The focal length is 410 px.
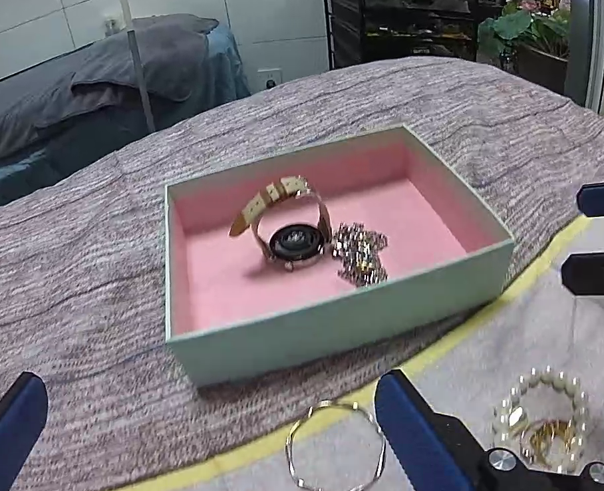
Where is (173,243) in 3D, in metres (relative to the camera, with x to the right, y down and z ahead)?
(-0.083, -0.002, 0.255)

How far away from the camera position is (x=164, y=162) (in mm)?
403

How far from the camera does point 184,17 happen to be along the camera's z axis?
98.2 cm

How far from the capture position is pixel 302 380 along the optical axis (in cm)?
21.6

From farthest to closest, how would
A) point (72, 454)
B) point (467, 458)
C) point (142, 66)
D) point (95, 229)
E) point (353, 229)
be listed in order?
point (142, 66)
point (95, 229)
point (353, 229)
point (72, 454)
point (467, 458)

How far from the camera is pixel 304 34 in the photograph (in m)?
1.37

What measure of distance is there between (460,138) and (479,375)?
0.827 feet

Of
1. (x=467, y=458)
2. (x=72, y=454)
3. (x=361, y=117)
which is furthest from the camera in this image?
(x=361, y=117)

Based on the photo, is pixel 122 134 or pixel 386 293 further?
pixel 122 134

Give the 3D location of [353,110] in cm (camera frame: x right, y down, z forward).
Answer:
(6.2, -14.8, 43.6)

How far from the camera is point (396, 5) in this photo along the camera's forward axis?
2.941 ft

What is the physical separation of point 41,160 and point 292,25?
1.01 metres

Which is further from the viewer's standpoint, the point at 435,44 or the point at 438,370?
the point at 435,44

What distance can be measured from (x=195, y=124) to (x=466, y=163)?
1.036 ft

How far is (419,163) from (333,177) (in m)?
0.07

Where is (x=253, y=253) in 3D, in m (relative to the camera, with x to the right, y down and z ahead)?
(-0.035, 0.006, 0.296)

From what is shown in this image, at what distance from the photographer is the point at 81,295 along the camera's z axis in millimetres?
274

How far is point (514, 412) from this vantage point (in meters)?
0.18

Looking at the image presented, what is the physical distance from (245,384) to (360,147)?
19.8 centimetres

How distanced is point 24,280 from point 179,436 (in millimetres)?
215

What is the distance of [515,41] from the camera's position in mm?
2039

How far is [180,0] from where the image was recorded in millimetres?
1216
